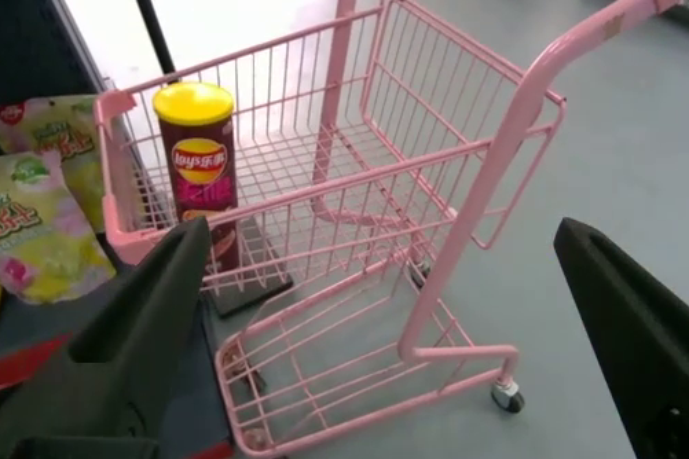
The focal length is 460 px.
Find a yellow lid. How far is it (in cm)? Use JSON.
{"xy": [190, 103], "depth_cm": 40.8}
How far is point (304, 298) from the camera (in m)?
1.236
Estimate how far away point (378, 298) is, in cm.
122.8
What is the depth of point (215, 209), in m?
0.472
